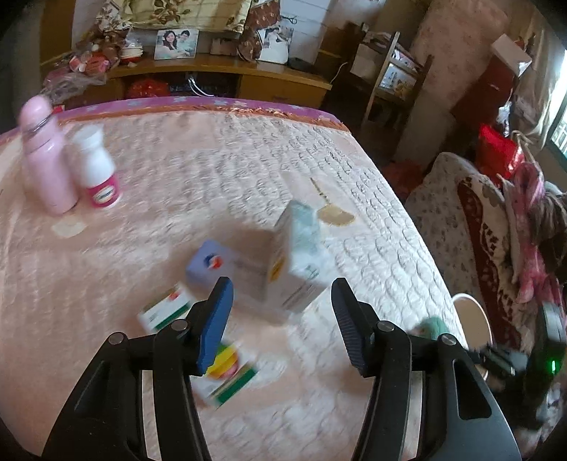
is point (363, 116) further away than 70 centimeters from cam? yes
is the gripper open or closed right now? The gripper is open, with its two fingers spread apart.
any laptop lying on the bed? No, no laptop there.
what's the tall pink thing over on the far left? It's a pink bottle with a ribbed cap.
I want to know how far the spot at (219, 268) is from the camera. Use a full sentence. The spot at (219, 268) has a depth from the camera of 20.7 centimeters.
